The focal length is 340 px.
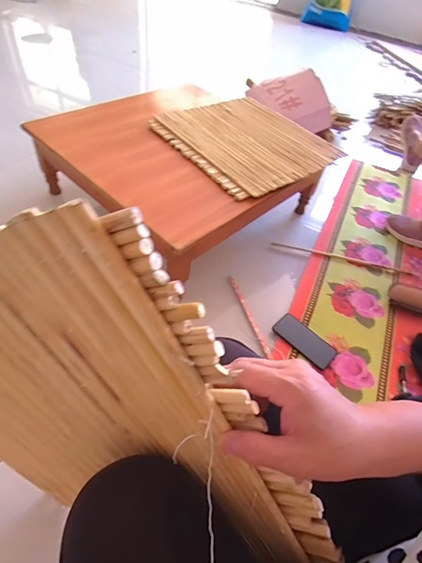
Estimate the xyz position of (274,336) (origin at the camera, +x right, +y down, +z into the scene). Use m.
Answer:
(0.167, 0.146, 0.908)

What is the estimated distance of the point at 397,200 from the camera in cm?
134.4

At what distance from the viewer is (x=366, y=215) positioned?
128.3 centimetres

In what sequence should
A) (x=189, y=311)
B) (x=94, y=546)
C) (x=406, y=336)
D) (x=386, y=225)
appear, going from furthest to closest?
(x=386, y=225), (x=406, y=336), (x=94, y=546), (x=189, y=311)

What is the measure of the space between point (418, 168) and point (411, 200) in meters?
0.213

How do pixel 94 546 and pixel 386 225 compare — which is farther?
pixel 386 225

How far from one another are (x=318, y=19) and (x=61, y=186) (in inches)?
86.29

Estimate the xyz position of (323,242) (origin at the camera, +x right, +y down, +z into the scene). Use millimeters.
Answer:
(381, -133, 1160)

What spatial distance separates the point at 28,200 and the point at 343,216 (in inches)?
43.35

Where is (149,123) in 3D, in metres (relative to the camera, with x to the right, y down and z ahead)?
(-0.189, -0.486, 1.054)

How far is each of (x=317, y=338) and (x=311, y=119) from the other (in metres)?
1.084

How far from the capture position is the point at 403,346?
920 millimetres

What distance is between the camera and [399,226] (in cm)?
119.1

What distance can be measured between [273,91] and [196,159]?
744mm

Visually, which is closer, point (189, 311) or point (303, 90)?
point (189, 311)

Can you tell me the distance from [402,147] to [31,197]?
156.9cm

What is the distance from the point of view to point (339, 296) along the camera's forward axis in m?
1.003

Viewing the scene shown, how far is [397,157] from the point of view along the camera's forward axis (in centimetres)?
159.9

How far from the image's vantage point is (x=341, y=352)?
2.917ft

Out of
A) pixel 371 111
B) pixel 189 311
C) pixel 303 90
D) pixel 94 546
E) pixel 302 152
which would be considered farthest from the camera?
pixel 371 111

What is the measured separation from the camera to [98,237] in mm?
177

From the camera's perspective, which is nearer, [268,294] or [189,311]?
[189,311]

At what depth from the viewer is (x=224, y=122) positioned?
1107 mm
